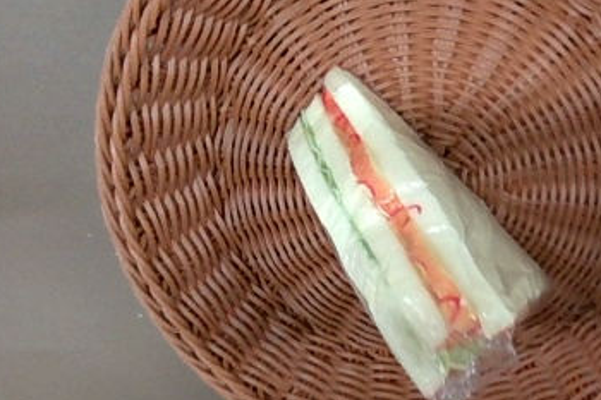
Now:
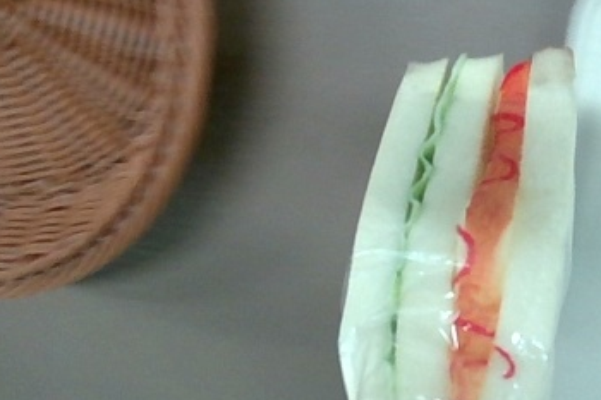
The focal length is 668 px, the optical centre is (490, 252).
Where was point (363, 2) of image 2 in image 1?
out of view
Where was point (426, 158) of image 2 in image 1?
out of view
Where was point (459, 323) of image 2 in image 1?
out of view
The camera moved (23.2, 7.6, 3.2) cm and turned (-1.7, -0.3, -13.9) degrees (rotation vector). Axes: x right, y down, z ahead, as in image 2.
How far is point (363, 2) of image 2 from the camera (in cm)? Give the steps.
Same point in image 1: out of view, so can't triangulate
Depth by eye ~ 30.1 cm
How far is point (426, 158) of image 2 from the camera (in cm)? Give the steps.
Same point in image 1: out of view, so can't triangulate
Depth by eye ~ 17.4 cm
